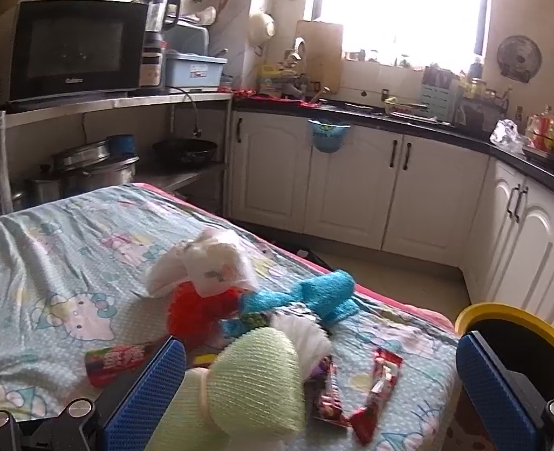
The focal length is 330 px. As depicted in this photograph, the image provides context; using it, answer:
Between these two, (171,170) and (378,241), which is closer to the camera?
(171,170)

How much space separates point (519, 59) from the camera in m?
1.414

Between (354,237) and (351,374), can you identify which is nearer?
(351,374)

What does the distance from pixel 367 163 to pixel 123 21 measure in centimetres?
116.6

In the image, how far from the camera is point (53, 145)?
1.060 metres

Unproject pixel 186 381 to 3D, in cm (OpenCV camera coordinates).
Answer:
(-6.4, 10.4, 20.3)

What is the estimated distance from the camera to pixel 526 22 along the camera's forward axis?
4.326 feet

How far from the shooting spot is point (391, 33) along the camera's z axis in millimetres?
1750

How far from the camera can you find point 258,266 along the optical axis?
471mm

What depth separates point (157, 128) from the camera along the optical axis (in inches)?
64.54

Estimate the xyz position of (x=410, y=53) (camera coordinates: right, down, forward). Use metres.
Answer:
(0.785, -1.082, 1.746)

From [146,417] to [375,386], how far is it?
23.3 cm

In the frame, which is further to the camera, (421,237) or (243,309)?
(421,237)

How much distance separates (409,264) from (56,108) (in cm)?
160.8

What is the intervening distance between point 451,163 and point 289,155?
0.762 metres

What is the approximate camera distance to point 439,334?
344 mm

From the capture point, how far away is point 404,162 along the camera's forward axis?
1411 millimetres

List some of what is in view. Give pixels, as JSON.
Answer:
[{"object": "pale blue cartoon-print cloth", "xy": [20, 284]}, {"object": "pale green foam net", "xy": [257, 392]}]
